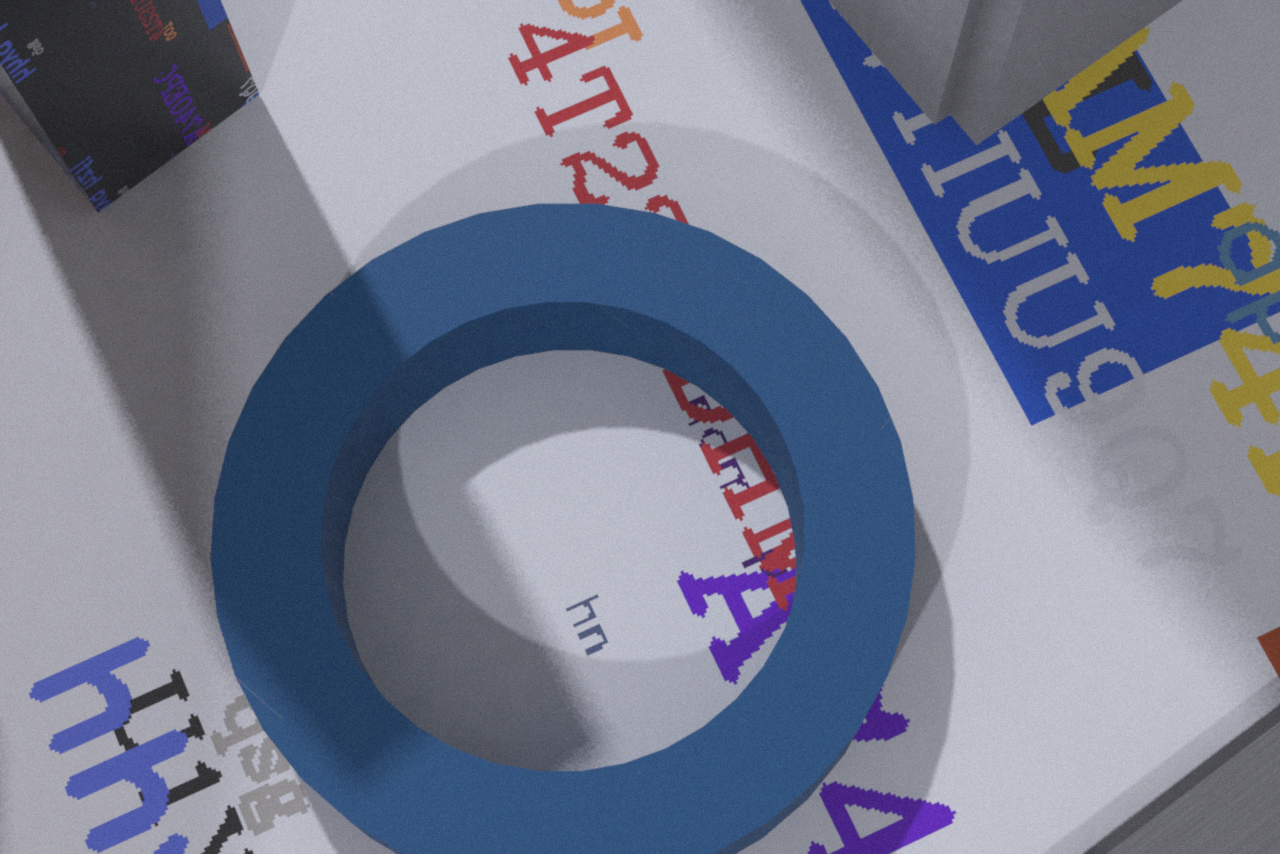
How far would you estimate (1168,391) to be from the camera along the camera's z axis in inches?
14.39

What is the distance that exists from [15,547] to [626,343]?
10.9 centimetres

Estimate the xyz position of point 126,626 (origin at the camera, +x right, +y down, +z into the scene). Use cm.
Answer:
(-8.6, 3.3, 35.6)

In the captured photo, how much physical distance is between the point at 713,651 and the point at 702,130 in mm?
94

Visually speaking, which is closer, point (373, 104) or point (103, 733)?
point (103, 733)

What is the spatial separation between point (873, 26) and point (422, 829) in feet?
0.527

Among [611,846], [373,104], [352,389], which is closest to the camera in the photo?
[611,846]

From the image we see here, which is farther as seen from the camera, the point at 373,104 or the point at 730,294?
the point at 373,104

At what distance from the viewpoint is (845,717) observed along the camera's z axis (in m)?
0.326

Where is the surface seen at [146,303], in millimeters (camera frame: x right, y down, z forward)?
(-86, -22, 372)

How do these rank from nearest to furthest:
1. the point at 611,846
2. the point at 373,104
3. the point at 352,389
the point at 611,846 → the point at 352,389 → the point at 373,104

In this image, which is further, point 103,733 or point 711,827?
point 103,733

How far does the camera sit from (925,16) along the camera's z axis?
0.355m

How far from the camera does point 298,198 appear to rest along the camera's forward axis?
0.378 meters

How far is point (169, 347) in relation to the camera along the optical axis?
0.370 metres

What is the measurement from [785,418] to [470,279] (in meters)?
0.056

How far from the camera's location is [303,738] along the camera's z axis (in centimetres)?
32.6

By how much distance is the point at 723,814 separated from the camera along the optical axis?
1.055 ft

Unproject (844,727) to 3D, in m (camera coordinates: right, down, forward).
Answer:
(0.031, 0.046, 0.325)

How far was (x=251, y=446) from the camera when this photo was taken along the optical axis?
0.339 m

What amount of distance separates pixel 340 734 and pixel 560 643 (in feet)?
0.146

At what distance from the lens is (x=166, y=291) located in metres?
0.373

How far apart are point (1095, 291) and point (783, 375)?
0.065 m
